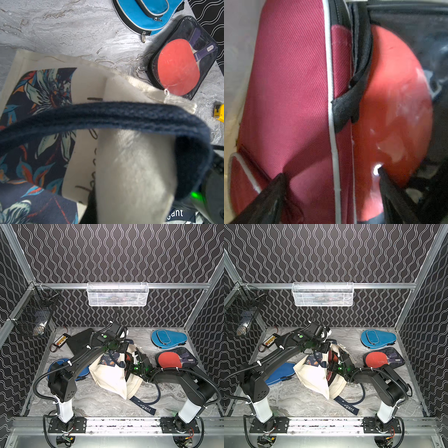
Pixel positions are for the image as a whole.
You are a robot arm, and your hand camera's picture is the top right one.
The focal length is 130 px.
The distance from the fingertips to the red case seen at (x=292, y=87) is 7cm.
